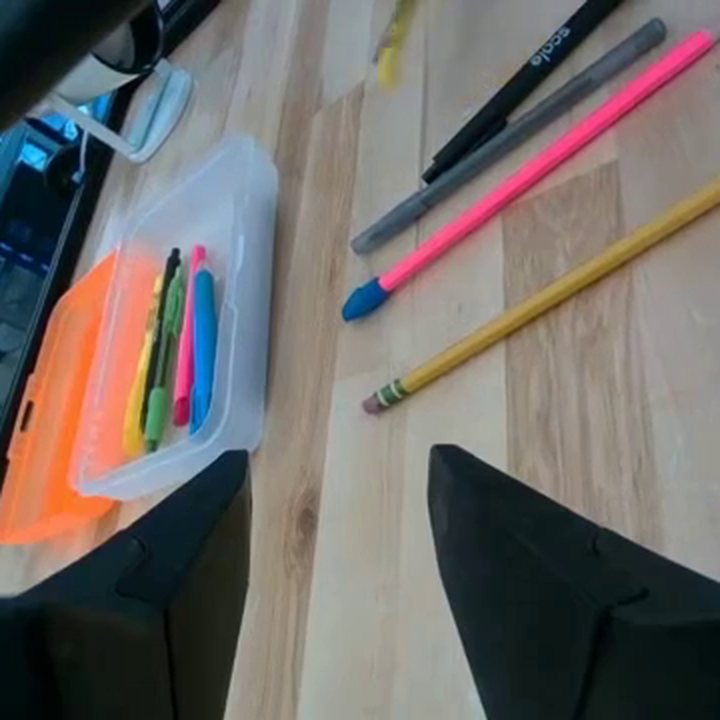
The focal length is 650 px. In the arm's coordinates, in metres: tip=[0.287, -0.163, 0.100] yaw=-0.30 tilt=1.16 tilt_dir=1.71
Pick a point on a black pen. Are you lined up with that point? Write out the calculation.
Black pen: pixel (485, 127)
Spot straight below the gripper: (620, 613)
Error right in the picture ≈ 0.008 m (measured parallel to the ground, though from here the point appears left of the landing spot)
Error up in the picture ≈ 0.204 m
Picture right, in the arm's axes = (cos(yaw), sin(yaw)) = (cos(-0.30), sin(-0.30)) = (0.955, -0.296)
Picture up, in the arm's axes = (-sin(yaw), cos(yaw)) = (0.296, 0.955)
Move = error right · picture right + error up · picture up = 0.008 · (0.955, -0.296) + 0.204 · (0.296, 0.955) = (0.068, 0.192) m
New position = tip + move = (0.287, -0.163) + (0.068, 0.192) = (0.355, 0.029) m
Length of the move = √(0.068² + 0.192²) = 0.204 m
Lined up (within 0.02 m)? 0.204 ≥ 0.02, so no
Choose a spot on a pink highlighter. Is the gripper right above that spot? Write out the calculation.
Pink highlighter: pixel (199, 251)
Spot straight below the gripper: (620, 613)
Error right in the picture ≈ -0.196 m
Error up in the picture ≈ 0.273 m
Picture right, in the arm's axes = (cos(yaw), sin(yaw)) = (cos(-0.30), sin(-0.30)) = (0.955, -0.296)
Picture up, in the arm's axes = (-sin(yaw), cos(yaw)) = (0.296, 0.955)
Move = error right · picture right + error up · picture up = -0.196 · (0.955, -0.296) + 0.273 · (0.296, 0.955) = (-0.106, 0.319) m
New position = tip + move = (0.287, -0.163) + (-0.106, 0.319) = (0.181, 0.156) m
Length of the move = √((-0.106)² + 0.319²) = 0.336 m
Lined up (within 0.02 m)? 0.336 ≥ 0.02, so no
